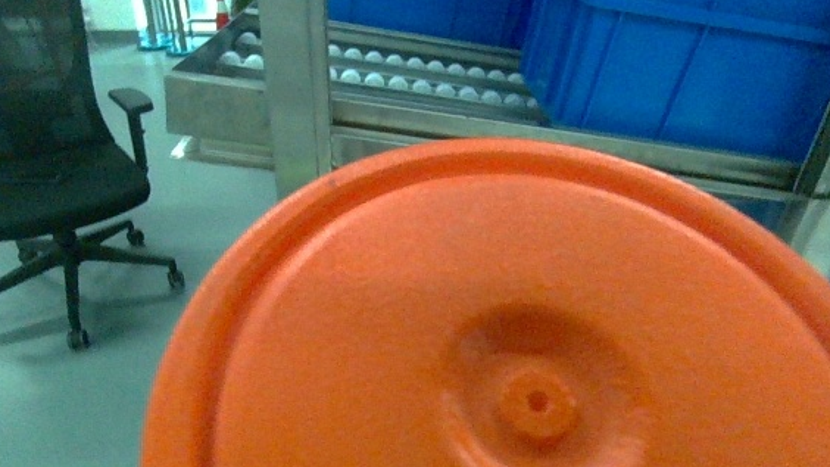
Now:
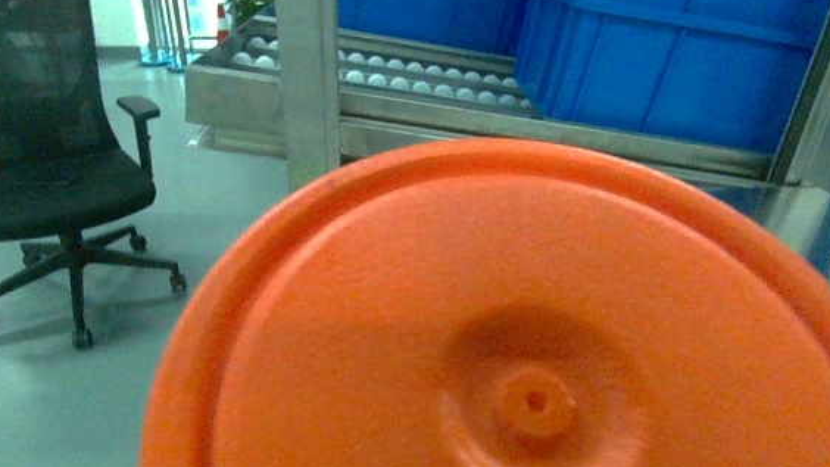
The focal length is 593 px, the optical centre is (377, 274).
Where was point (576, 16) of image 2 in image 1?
[588, 15]
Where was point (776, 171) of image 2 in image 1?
[803, 181]
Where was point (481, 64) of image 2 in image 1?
[486, 58]
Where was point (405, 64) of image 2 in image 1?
[405, 59]
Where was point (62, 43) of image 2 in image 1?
[52, 33]
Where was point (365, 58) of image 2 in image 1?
[363, 53]
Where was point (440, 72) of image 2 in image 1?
[442, 69]
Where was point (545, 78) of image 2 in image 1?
[554, 79]
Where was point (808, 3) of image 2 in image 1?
out of view
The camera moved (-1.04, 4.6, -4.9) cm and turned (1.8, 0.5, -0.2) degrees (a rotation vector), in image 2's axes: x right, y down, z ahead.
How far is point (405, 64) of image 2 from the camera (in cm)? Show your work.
Same point in image 1: (405, 59)
Lens distortion: small
Corrected for the turn = (405, 59) rotated by (-1.8, -0.5, 0.2) degrees = (400, 80)
Disparity in y = 80 - 64 = 16 px
Pixels from centre = 80 - 274 = -194 px
Depth = (focal length × move down - pixels from centre × move ahead) / disparity = (593 × 4.6 - (-194) × (-4.9)) / 16 = (2727.8 - 950.6) / 16 = 1777.2 / 16 = 111.1 cm
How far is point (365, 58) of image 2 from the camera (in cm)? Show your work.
Same point in image 1: (363, 53)
Lens distortion: small
Corrected for the turn = (363, 53) rotated by (-1.8, -0.5, 0.2) degrees = (359, 74)
Disparity in y = 74 - 58 = 16 px
Pixels from centre = 74 - 274 = -200 px
Depth = (focal length × move down - pixels from centre × move ahead) / disparity = (593 × 4.6 - (-200) × (-4.9)) / 16 = (2727.8 - 980) / 16 = 1747.8 / 16 = 109.2 cm
